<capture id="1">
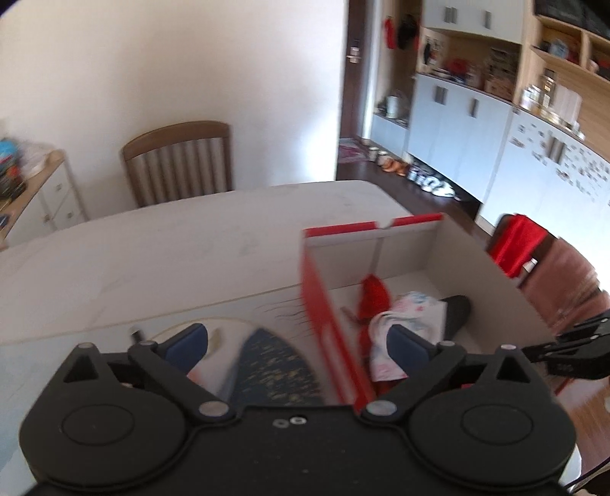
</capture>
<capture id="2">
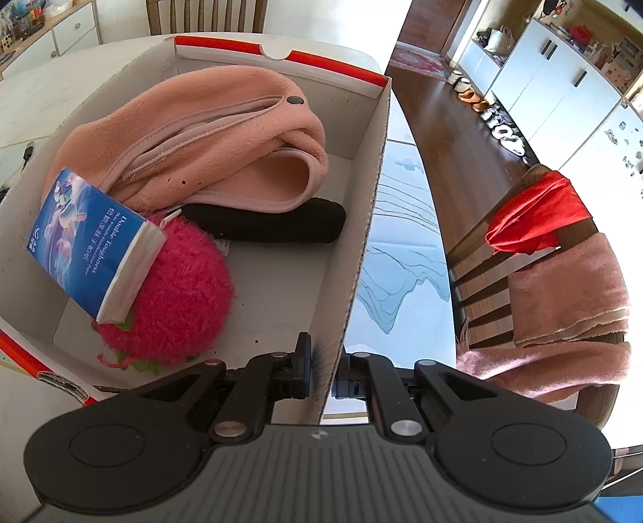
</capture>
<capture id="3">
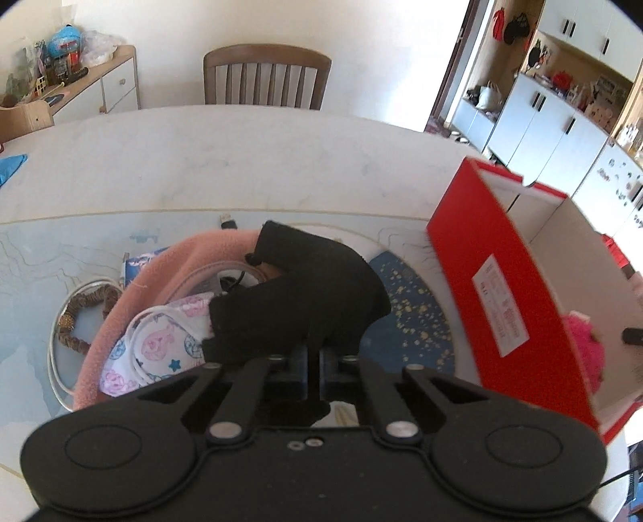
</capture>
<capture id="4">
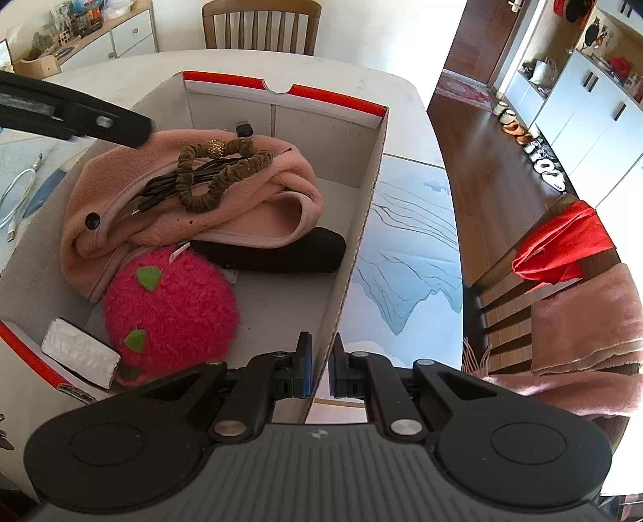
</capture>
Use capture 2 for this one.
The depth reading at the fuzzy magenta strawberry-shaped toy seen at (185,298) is 6 inches.
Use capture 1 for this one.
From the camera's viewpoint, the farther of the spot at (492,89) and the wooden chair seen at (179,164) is the spot at (492,89).
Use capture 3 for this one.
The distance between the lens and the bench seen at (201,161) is 14 inches.
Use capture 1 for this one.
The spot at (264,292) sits 15 inches from the camera.
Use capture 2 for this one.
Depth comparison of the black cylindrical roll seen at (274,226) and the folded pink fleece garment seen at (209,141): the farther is the black cylindrical roll.
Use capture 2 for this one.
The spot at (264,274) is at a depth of 9 inches.
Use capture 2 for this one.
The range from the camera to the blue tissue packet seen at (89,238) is 4 inches.
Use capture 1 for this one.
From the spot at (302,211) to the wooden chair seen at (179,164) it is 31 inches.
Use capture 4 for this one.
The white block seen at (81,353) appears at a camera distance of 5 inches.
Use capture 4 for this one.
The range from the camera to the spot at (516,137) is 72 inches.
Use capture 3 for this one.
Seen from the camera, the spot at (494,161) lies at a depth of 85 inches.
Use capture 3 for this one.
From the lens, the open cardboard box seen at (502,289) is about 8 inches away.
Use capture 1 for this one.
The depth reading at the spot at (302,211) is 21 inches.
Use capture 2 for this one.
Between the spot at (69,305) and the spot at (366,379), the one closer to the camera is the spot at (366,379).
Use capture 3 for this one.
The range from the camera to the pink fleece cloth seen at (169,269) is 7 inches.
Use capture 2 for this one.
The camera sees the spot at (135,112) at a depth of 5 inches.
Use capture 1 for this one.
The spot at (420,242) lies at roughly 15 inches from the camera.
